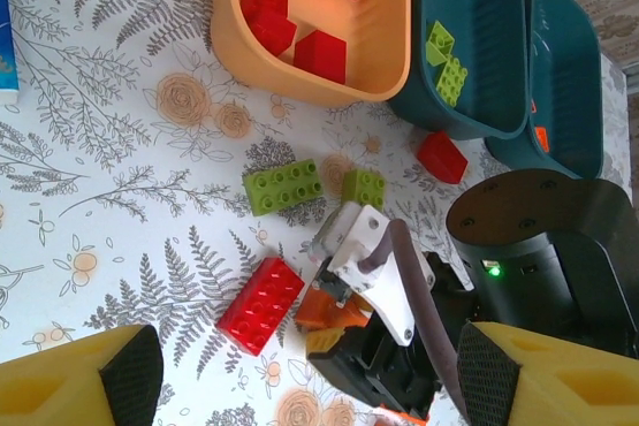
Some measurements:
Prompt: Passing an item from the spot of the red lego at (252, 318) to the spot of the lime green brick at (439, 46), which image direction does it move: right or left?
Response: Right

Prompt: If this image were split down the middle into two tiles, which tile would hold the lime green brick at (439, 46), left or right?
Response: Right

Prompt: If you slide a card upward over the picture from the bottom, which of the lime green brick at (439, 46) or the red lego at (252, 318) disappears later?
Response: The lime green brick

